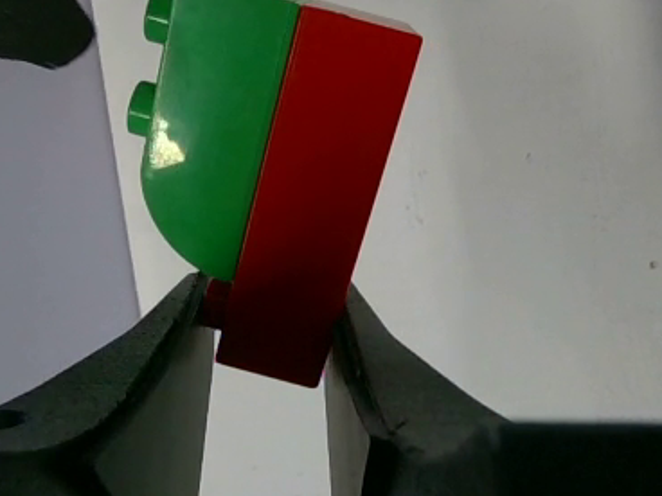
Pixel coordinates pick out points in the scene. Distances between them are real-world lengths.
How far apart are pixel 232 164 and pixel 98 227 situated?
0.48m

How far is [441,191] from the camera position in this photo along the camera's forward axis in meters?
0.33

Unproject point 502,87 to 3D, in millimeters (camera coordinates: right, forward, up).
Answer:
(72, 296, 68)

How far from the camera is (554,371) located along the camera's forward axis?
11.64 inches

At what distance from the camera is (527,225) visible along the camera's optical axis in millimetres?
296

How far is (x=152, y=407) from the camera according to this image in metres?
0.08

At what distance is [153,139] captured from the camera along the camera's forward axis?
11.1 cm

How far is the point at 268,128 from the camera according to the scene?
11.0 centimetres

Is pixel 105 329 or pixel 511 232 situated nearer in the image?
pixel 511 232

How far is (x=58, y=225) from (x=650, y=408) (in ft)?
1.43

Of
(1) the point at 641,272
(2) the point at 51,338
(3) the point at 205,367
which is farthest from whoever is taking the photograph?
(2) the point at 51,338

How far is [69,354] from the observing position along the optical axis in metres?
0.53

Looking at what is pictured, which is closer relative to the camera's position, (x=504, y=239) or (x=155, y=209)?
(x=155, y=209)

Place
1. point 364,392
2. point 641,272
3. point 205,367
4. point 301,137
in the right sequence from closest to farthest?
point 364,392 → point 301,137 → point 205,367 → point 641,272

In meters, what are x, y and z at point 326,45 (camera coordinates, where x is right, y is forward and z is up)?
(-0.001, 0.105, 0.031)

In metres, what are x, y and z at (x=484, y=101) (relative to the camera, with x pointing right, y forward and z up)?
(0.066, 0.303, 0.063)

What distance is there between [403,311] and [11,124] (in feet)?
1.17

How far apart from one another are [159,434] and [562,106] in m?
0.23

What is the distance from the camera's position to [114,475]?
0.07 m

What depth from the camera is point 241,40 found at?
0.10m

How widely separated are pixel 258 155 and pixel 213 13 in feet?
0.07

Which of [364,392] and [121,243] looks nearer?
[364,392]

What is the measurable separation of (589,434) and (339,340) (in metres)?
0.08
